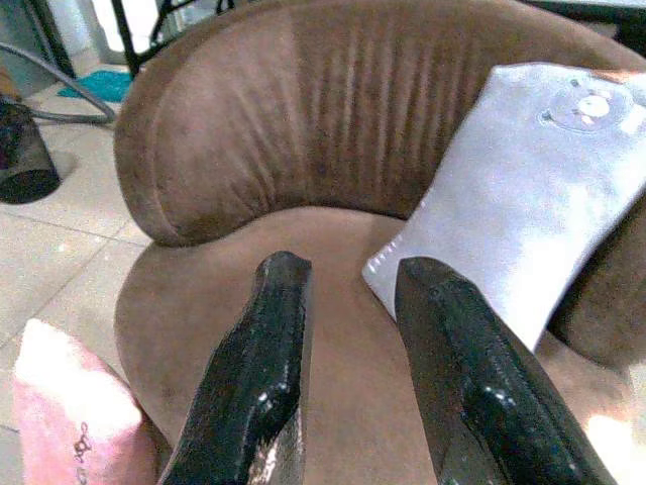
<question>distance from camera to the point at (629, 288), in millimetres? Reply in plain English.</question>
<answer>The point at (629, 288) lies at roughly 474 mm from the camera.</answer>
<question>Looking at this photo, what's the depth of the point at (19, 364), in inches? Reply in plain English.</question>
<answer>From the lens, the point at (19, 364) is about 20.5 in away.</answer>
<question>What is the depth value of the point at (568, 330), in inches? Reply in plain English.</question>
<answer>The depth of the point at (568, 330) is 21.3 in.</answer>
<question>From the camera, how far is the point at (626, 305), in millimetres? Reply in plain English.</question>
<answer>The point at (626, 305) lies at roughly 478 mm from the camera.</answer>
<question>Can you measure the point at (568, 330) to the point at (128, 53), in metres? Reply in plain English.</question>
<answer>distance from the point at (568, 330) to the point at (128, 53) is roughly 1.110 m</answer>
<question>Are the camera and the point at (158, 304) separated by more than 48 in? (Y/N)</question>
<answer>N.</answer>
